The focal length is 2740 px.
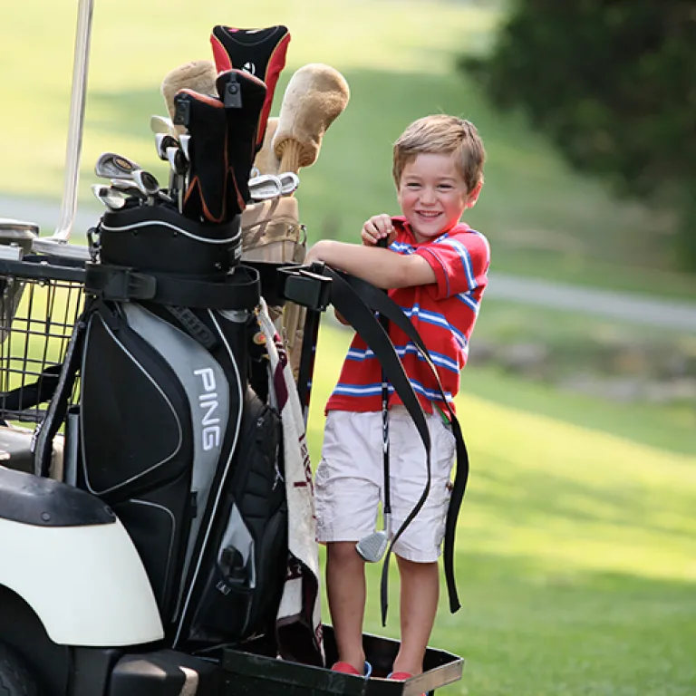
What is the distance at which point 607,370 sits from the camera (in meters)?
31.7

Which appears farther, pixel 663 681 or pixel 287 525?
pixel 663 681

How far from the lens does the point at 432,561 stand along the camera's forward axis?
191 inches

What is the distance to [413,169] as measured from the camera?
4902mm

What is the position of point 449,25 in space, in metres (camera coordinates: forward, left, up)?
(49.97, -1.84, 5.88)

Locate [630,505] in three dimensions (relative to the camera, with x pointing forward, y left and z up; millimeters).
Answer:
(19703, -2032, -1132)

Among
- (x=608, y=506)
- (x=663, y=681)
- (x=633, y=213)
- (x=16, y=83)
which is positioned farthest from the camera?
(x=633, y=213)

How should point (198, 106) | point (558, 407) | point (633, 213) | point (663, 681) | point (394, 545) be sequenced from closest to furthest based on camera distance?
1. point (198, 106)
2. point (394, 545)
3. point (663, 681)
4. point (558, 407)
5. point (633, 213)

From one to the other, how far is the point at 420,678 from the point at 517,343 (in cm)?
2785

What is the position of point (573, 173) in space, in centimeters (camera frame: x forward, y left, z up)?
(4369, -359, 278)

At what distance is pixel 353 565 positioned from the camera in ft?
16.0

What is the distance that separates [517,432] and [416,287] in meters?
18.5

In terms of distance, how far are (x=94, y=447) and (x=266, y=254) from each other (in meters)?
0.79

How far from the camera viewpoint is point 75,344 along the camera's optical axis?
4336 mm

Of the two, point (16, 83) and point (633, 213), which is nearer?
point (16, 83)

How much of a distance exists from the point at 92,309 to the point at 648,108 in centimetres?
2730

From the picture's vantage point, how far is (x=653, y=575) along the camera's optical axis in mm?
14781

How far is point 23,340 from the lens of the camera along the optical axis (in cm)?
536

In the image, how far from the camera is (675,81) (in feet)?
94.6

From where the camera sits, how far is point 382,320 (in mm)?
4852

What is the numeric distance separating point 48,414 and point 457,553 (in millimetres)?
11339

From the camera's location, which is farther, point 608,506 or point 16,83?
point 16,83

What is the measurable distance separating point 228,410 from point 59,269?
0.45m
